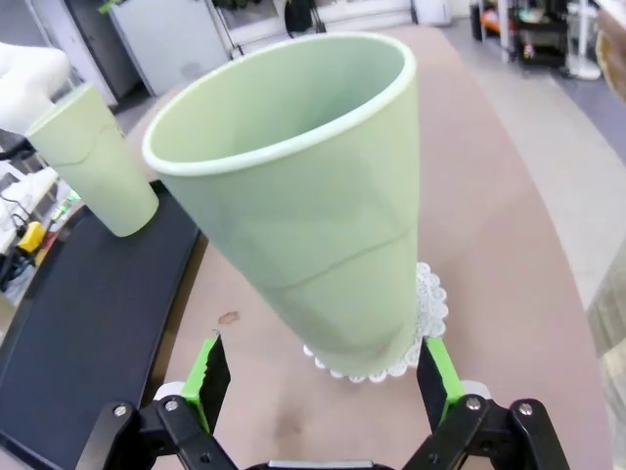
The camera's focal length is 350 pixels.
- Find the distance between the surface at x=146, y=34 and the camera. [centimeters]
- 326 centimeters
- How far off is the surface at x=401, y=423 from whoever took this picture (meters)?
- 0.17 meters
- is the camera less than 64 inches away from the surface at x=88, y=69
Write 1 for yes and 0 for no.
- 0
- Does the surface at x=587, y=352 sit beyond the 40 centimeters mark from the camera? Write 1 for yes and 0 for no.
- 0
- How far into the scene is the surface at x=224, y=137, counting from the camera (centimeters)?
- 14 centimeters
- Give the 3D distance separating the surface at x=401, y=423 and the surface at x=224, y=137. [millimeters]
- 163 millimeters
